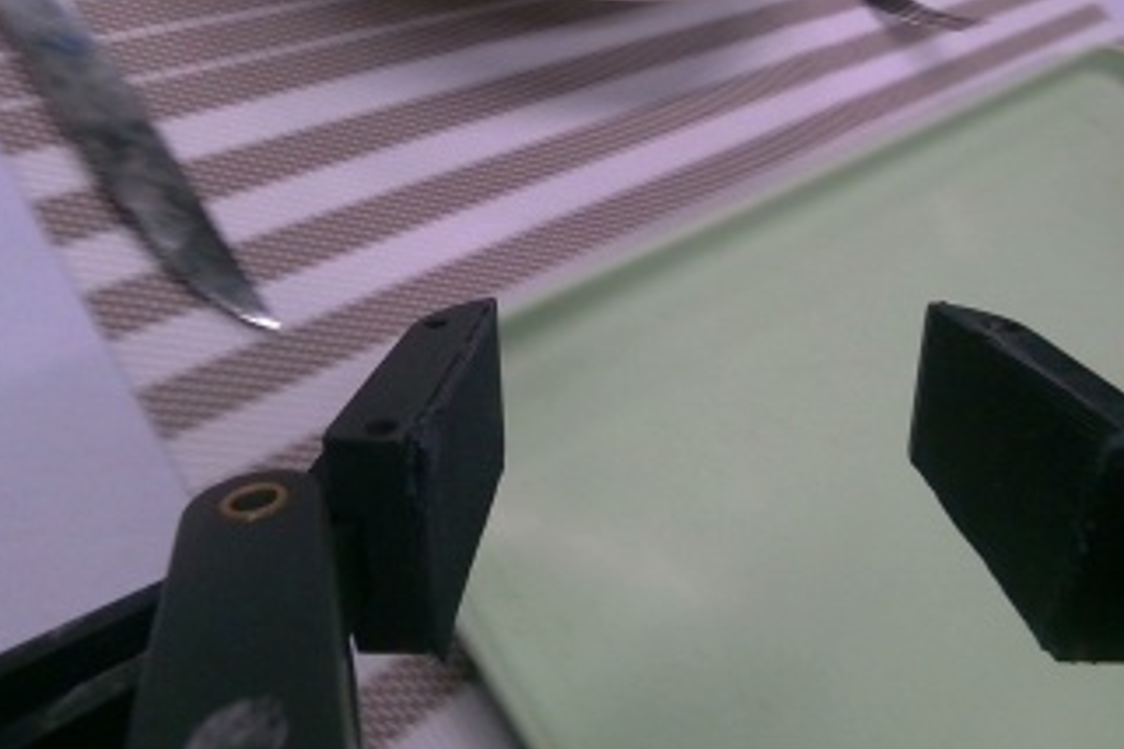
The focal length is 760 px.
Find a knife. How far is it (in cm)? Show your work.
Position in the image: (96, 103)
Endpoints: (77, 149), (141, 107)
Apparent size = sqrt((141 - 77)**2 + (149 - 107)**2) = 77 px
True size ~ 1.6 cm
Distance = focal length * true size / apparent size = 760 * 1.6 / 77 = 15.8 cm
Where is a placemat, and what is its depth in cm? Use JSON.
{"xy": [435, 124], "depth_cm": 19.8}
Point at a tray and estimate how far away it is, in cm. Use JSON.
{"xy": [740, 610], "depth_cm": 16.9}
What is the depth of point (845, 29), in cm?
29.0
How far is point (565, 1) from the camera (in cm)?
23.8
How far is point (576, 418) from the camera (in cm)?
17.4
